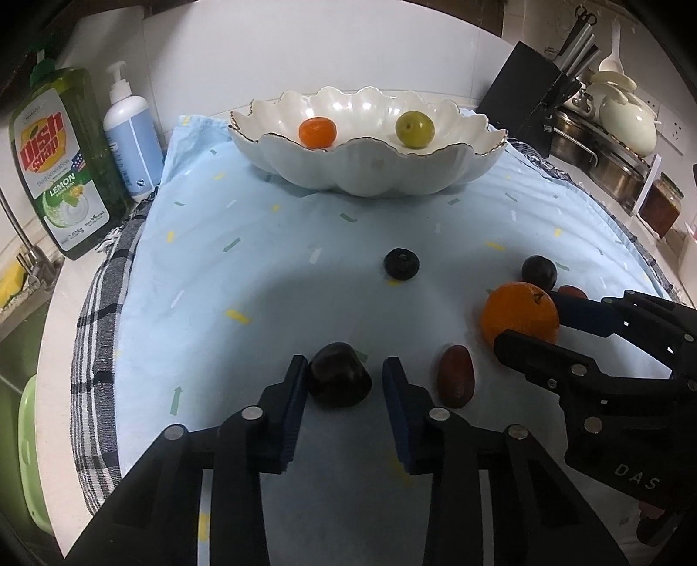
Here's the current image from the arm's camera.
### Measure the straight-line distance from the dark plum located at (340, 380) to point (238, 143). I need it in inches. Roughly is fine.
Close to 8 in.

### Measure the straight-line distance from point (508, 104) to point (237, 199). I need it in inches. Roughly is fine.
Close to 20 in.

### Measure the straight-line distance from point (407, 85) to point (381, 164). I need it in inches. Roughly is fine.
Close to 14 in.

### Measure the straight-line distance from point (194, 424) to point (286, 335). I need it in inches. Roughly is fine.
Close to 3 in.

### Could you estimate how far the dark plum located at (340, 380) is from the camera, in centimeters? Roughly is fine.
The camera is 11 cm from the dark plum located at (340, 380).

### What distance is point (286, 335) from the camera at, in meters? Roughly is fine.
The camera is 0.14 m from point (286, 335).

